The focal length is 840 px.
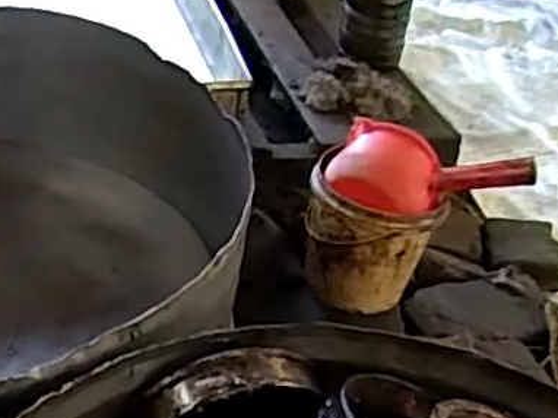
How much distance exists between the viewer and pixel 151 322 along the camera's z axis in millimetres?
617

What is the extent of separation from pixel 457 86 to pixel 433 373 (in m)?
1.20

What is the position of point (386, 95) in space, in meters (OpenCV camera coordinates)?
(0.172, -0.183, 1.385)

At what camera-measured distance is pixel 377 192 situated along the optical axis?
106.6cm

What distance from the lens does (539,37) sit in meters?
2.00

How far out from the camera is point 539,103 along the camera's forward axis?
178.3 centimetres

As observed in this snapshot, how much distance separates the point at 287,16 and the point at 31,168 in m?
0.79

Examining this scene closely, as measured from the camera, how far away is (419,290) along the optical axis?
1.21m

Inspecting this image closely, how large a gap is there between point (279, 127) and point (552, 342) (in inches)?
23.00

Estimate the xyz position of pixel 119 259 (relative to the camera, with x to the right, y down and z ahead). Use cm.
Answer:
(-18.1, 5.7, 94.1)

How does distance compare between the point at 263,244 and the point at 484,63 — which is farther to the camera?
the point at 484,63

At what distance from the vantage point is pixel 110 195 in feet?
3.36

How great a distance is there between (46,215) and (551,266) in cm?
74.5

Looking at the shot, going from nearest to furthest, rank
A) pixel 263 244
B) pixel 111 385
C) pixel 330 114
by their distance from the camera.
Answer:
pixel 111 385
pixel 263 244
pixel 330 114

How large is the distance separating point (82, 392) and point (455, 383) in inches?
11.12

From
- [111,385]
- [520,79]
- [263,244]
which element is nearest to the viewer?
[111,385]

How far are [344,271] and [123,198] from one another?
0.30m

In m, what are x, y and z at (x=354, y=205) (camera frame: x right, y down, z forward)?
(0.092, -0.004, 1.048)

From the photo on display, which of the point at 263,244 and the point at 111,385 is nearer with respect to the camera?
the point at 111,385

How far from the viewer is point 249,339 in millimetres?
622

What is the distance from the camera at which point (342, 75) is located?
1406mm

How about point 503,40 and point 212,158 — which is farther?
point 503,40

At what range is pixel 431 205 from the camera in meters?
1.08
